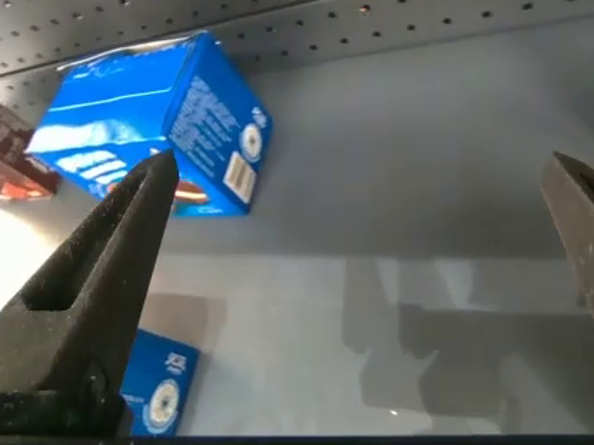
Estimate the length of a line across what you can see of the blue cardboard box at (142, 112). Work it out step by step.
Physical size ≈ 13.8 cm
Opposite edges: (57, 94), (268, 140)
Size in the image = sqrt((268 - 57)^2 + (140 - 94)^2) = 216 px
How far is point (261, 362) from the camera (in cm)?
25.7
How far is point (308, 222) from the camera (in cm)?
29.3
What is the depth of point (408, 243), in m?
0.263
